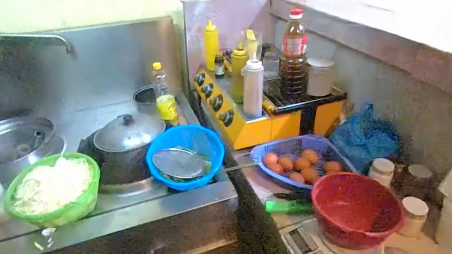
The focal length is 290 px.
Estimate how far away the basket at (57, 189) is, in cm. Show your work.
Opposite edges: (7, 188), (98, 188)
True span ≈ 25.9 cm
Span in pixels = 98 - 7 = 91 px
Depth = focal length · true span / span in pixels = 290 · 25.9 / 91 = 82.5 cm
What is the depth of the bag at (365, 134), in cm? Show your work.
Opposite edges: (351, 114), (389, 158)
True span ≈ 16.9 cm
Span in pixels = √((389 - 351)² + (158 - 114)²) = 58 px
Depth = focal length · true span / span in pixels = 290 · 16.9 / 58 = 84.5 cm
